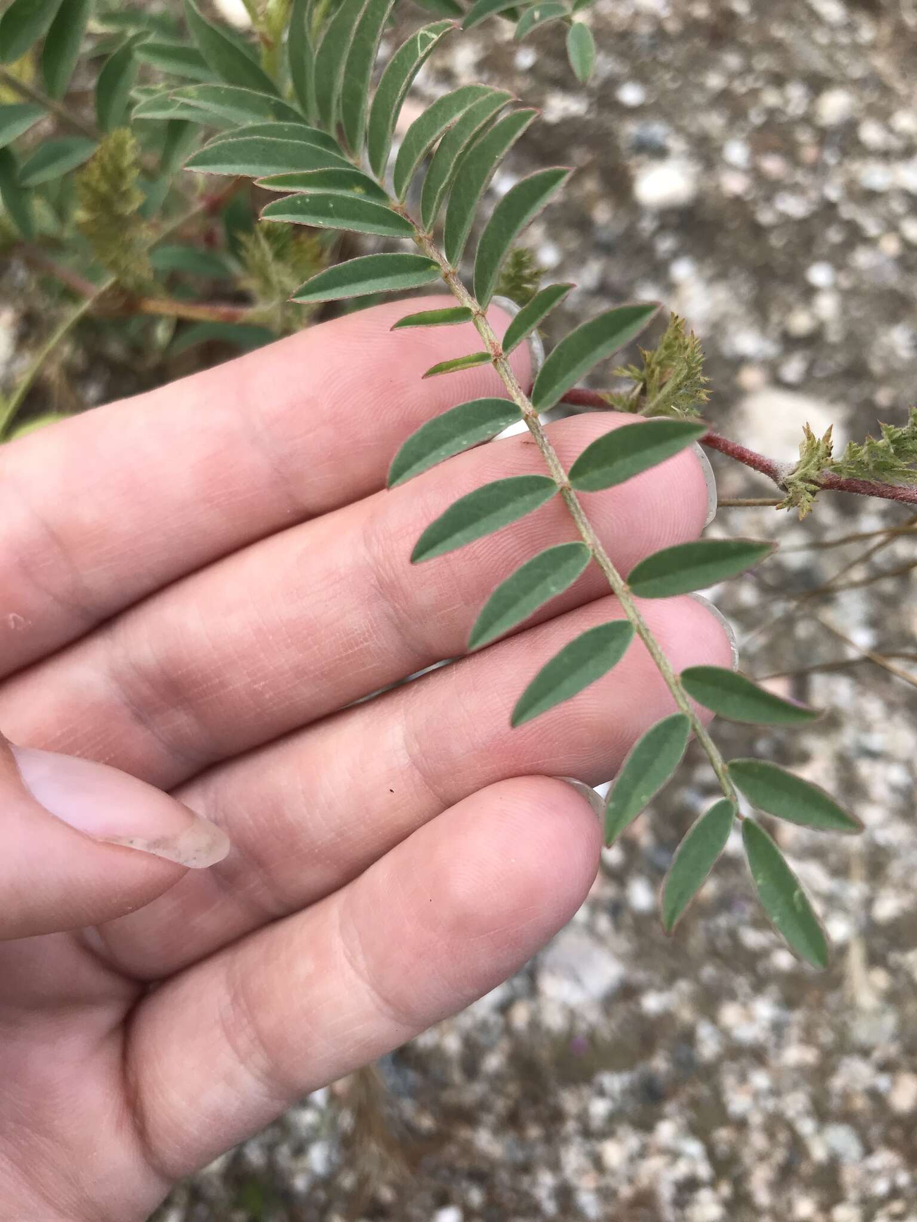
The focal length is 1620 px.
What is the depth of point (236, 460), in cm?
24.0
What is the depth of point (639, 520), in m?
0.212
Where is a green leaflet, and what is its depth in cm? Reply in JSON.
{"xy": [261, 158], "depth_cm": 20.2}
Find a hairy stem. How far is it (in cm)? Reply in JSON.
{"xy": [578, 510], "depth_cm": 19.4}
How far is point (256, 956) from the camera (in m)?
0.241
